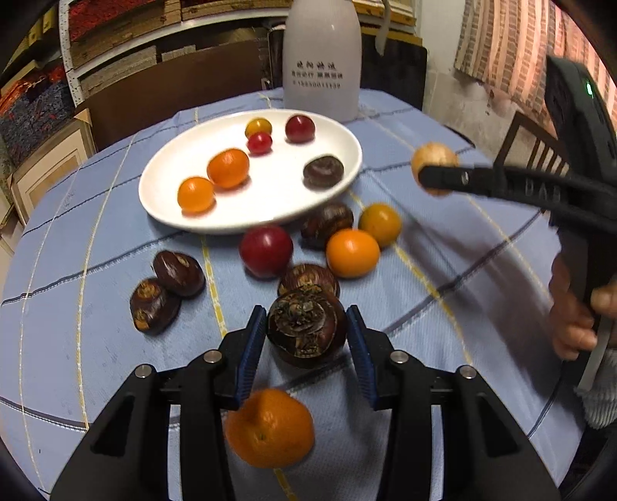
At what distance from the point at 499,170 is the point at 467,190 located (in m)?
0.038

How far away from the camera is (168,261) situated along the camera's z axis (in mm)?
147

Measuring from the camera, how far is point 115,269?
0.183m

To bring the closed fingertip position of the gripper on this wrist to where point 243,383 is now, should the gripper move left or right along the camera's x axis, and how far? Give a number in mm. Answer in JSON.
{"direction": "left", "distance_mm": 21}

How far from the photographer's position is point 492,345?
0.138 meters

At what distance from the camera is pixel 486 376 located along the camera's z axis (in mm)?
123

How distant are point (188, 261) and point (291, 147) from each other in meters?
0.208

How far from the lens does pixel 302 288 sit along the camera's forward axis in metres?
0.118

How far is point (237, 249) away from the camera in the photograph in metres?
0.198

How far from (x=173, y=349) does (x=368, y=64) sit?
1904 mm

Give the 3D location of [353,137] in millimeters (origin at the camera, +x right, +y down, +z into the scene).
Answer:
(57, -138, 254)

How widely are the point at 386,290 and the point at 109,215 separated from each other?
33.7cm

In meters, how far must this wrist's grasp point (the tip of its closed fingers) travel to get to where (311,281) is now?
0.030

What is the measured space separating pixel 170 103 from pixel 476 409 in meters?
1.198

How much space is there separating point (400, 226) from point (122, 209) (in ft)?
1.061

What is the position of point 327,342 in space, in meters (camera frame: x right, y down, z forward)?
(0.010, 0.040, 0.102)

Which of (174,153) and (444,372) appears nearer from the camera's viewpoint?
(444,372)

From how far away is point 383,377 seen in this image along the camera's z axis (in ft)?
0.221

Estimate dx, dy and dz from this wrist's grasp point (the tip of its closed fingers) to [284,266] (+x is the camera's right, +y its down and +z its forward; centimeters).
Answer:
(-1.4, -2.6, 3.6)

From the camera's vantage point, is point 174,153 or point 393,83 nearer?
point 174,153

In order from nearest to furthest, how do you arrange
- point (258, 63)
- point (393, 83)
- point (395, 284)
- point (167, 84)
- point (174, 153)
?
point (395, 284) < point (174, 153) < point (167, 84) < point (258, 63) < point (393, 83)

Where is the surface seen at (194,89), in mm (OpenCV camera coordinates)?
(-489, -728, 778)

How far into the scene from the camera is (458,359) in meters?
0.135

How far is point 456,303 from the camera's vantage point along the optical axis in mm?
164

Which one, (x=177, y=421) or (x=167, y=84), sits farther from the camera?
(x=167, y=84)

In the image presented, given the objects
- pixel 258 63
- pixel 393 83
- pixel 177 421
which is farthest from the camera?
pixel 393 83

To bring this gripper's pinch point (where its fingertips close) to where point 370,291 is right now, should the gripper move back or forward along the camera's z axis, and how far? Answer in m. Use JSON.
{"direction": "forward", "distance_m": 0.044}
